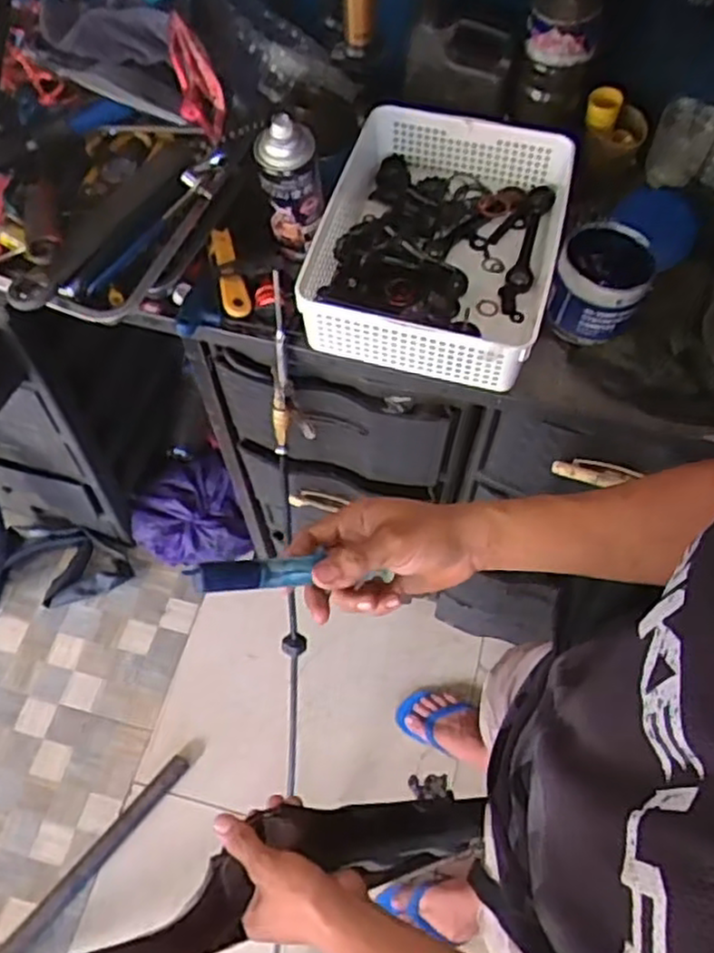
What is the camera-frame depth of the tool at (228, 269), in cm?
83.4
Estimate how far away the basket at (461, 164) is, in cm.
81.8
